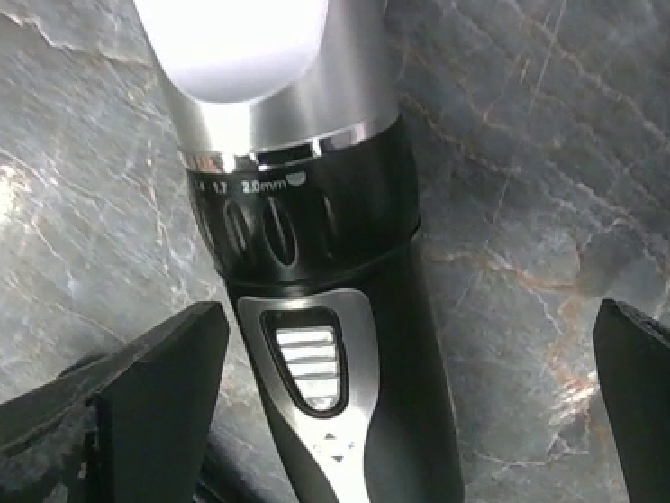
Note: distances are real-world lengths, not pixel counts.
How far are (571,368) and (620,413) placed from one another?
0.110 feet

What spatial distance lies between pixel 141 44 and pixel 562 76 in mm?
87

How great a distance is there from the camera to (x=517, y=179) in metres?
0.145

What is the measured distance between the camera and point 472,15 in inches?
5.19

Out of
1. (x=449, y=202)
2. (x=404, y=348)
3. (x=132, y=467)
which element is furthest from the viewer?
(x=449, y=202)

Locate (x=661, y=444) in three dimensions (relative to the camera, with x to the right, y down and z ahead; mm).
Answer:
(52, 31, 107)

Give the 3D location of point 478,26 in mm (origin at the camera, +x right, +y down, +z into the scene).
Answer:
(28, -44, 132)

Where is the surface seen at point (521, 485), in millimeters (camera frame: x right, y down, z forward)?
(49, 61, 182)

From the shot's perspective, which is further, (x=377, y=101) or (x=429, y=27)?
(x=429, y=27)

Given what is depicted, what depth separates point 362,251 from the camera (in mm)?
119

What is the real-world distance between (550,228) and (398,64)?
4.7 centimetres

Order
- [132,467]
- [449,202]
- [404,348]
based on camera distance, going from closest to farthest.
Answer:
[132,467], [404,348], [449,202]

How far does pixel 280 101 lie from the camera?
108 mm

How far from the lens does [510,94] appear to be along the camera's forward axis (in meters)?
0.137

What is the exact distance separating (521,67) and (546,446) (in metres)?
0.096

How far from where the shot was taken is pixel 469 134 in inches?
5.62

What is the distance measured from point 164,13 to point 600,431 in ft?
0.445

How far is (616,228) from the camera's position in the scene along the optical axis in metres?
0.144

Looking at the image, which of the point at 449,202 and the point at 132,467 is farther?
the point at 449,202

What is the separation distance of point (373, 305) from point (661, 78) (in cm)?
7.1

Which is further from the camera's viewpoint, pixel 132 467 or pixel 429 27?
pixel 429 27

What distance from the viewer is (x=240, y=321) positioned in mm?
130

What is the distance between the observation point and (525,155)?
0.466ft
